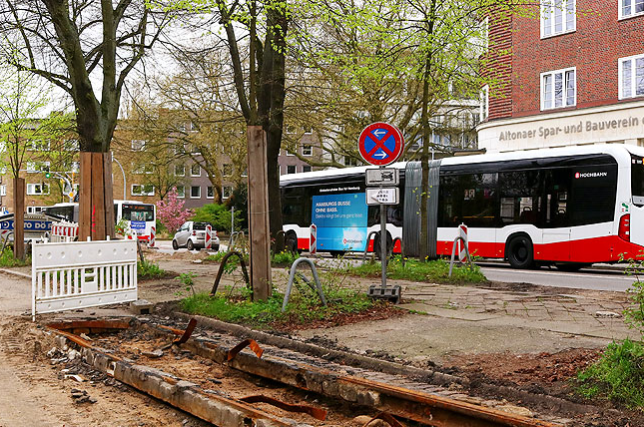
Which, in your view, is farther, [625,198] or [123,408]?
[625,198]

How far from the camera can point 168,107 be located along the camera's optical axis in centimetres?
4323

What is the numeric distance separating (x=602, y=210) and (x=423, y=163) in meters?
4.82

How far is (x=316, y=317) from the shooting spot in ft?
30.3

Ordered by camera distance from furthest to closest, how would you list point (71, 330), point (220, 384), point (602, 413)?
point (71, 330)
point (220, 384)
point (602, 413)

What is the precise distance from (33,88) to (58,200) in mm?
36704

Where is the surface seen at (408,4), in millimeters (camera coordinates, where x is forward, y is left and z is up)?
(18431, -2195, 5319)

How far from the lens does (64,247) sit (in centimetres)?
1060

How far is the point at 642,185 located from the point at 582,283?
5197 mm

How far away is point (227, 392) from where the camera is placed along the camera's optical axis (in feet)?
19.5

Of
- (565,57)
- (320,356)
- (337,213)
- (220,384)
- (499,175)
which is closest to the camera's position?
(220,384)

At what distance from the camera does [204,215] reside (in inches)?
2027

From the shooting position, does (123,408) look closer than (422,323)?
Yes

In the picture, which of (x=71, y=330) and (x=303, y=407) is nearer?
(x=303, y=407)

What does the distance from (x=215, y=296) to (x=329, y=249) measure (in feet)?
55.0

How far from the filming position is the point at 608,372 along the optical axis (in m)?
5.41

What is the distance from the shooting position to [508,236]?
21.2 metres

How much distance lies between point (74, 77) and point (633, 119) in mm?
23869

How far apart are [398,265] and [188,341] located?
9.37m

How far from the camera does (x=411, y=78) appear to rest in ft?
81.8

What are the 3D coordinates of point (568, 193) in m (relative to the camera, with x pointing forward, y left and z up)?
(19.62, -6.63, 0.54)

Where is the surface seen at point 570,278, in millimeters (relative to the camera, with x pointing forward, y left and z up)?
(16841, -5762, -1530)

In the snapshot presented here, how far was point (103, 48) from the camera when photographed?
51.7 feet
